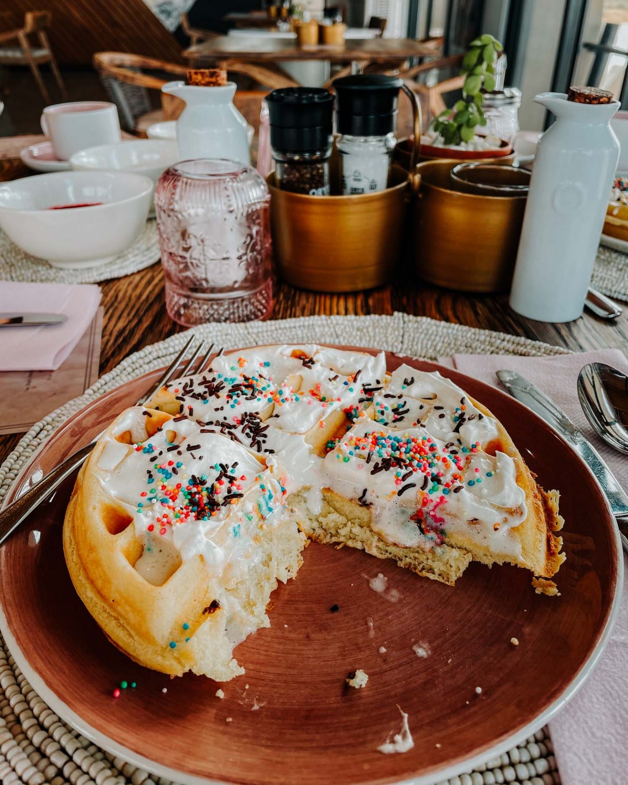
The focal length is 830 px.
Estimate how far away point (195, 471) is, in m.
0.46
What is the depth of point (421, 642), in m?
0.43
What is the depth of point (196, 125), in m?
0.71
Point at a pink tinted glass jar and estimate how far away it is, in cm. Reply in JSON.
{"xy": [214, 242], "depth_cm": 62.9}
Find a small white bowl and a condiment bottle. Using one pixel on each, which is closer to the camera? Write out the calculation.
Small white bowl: pixel (128, 158), depth ≈ 85.6 cm
Condiment bottle: pixel (565, 209), depth ≈ 59.5 cm
Compare the depths: 59.5 < 85.6
Closer: condiment bottle
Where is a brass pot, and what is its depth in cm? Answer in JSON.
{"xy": [341, 231], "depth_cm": 64.1}
